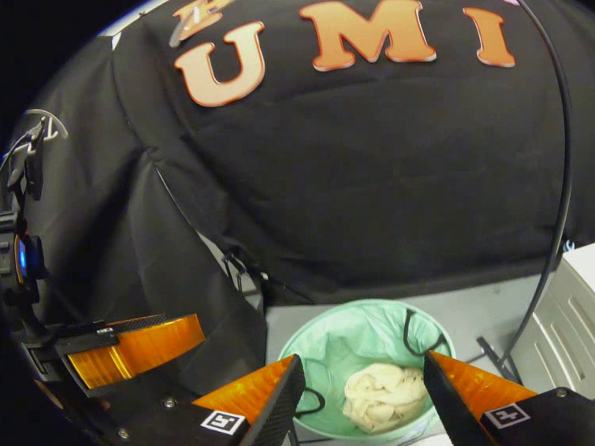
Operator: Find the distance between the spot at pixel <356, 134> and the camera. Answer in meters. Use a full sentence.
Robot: Looking through the camera, the spot at pixel <356, 134> is about 0.727 meters away.
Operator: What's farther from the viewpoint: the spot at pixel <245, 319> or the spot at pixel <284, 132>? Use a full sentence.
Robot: Of the two, the spot at pixel <245, 319> and the spot at pixel <284, 132>, the farther is the spot at pixel <245, 319>.
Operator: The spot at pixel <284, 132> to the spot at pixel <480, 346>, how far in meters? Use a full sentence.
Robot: The real-world distance between the spot at pixel <284, 132> and the spot at pixel <480, 346> is approximately 1.154 meters.
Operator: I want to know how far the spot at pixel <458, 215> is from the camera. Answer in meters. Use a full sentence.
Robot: The z-distance from the camera to the spot at pixel <458, 215> is 0.816 meters.
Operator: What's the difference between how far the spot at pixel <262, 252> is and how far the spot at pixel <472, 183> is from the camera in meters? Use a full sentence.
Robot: From the camera, the spot at pixel <262, 252> is more distant than the spot at pixel <472, 183> by 0.320 meters.
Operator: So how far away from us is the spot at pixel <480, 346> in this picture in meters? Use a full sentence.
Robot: The picture puts the spot at pixel <480, 346> at a depth of 0.682 meters.
